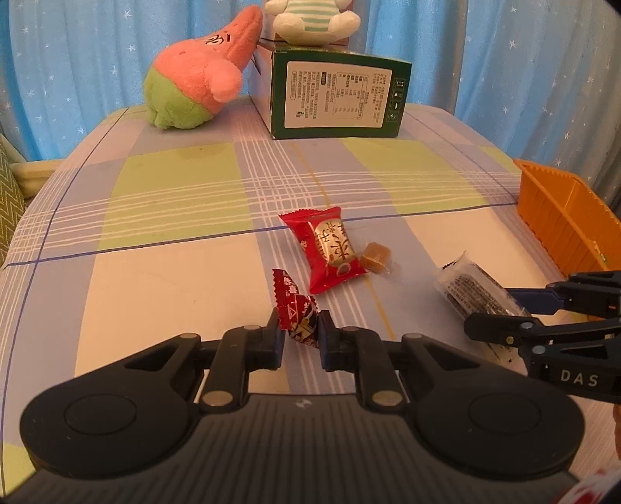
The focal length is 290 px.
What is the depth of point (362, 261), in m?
0.230
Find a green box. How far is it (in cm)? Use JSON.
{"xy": [337, 97], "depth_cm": 36.0}
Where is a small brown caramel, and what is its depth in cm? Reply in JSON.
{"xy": [375, 257], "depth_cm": 22.8}
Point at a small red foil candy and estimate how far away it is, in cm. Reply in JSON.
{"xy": [296, 311], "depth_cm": 13.4}
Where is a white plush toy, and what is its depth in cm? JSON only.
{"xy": [311, 20], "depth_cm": 29.5}
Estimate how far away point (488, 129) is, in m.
0.711
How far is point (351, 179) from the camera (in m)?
0.322
